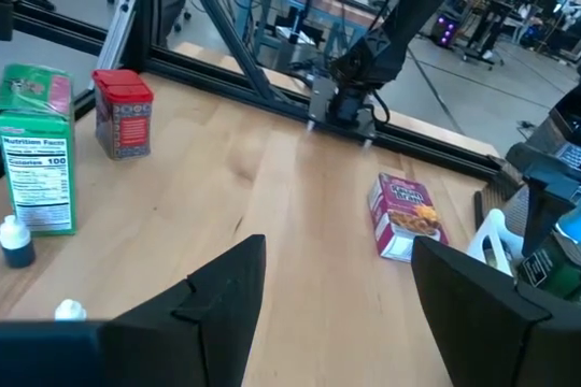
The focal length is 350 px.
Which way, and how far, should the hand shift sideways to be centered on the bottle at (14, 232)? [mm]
left 232 mm
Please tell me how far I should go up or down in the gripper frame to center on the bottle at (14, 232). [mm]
down 64 mm
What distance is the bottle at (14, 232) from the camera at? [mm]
258 mm
